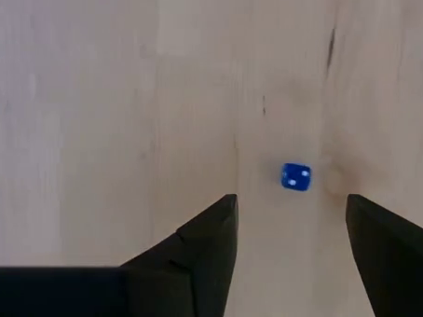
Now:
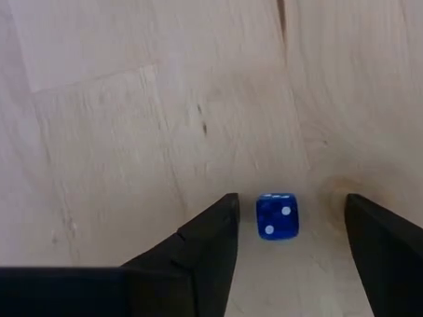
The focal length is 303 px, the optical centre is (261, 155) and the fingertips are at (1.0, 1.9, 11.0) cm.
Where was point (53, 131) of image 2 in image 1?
[165, 87]
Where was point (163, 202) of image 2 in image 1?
[224, 151]
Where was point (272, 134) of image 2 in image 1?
[304, 128]
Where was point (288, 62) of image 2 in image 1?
[325, 87]
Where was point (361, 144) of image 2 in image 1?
[353, 148]
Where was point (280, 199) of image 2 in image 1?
[301, 166]
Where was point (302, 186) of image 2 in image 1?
[313, 164]
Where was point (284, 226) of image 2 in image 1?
[302, 182]
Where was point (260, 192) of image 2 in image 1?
[286, 161]
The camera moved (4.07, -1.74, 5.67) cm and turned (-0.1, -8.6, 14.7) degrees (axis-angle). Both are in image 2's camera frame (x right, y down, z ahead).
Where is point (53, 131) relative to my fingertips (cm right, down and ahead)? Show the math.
Match in image 1: (165, 87)
Lens distortion: small
Corrected for the turn = (165, 87) rotated by (0.1, 8.6, -14.7) degrees = (199, 109)
Disparity in x = 199 - 53 = 146 px
Pixels from centre = 199 - 261 = -62 px
Depth = (focal length * move right - pixels from centre * move ahead) / disparity = (303 * 4.07 - (-62) * 5.67) / 146 = (1233.21 - (-351.54)) / 146 = 1584.75 / 146 = 10.9 cm
Right of the camera = (x - centre x) * depth / focal length = (53 - 261) * 10.9 / 303 = -7.5 cm
Down from the camera = (y - centre y) * depth / focal length = (131 - 155) * 10.9 / 303 = -0.9 cm
Offset = (right, down, depth) - fingertips = (-7.5, -0.9, 10.9) - (1.0, 1.9, 11.0) = (-8.5, -2.8, -0.1) cm
Between the fingers? no
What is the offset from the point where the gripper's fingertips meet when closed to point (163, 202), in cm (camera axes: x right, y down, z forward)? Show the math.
Match in image 1: (224, 151)
Lens distortion: small
Corrected for the turn = (224, 151) rotated by (0.1, 8.6, -14.7) degrees = (269, 154)
Disparity in x = 269 - 163 = 106 px
Pixels from centre = 269 - 261 = 8 px
Depth = (focal length * move right - pixels from centre * move ahead) / disparity = (303 * 4.07 - 8 * 5.67) / 106 = (1233.21 - 45.36) / 106 = 1187.85 / 106 = 11.2 cm
Right of the camera = (x - centre x) * depth / focal length = (163 - 261) * 11.2 / 303 = -3.6 cm
Down from the camera = (y - centre y) * depth / focal length = (202 - 155) * 11.2 / 303 = 1.7 cm
Offset = (right, down, depth) - fingertips = (-3.6, 1.7, 11.2) - (1.0, 1.9, 11.0) = (-4.6, -0.2, 0.2) cm
Between the fingers? maybe
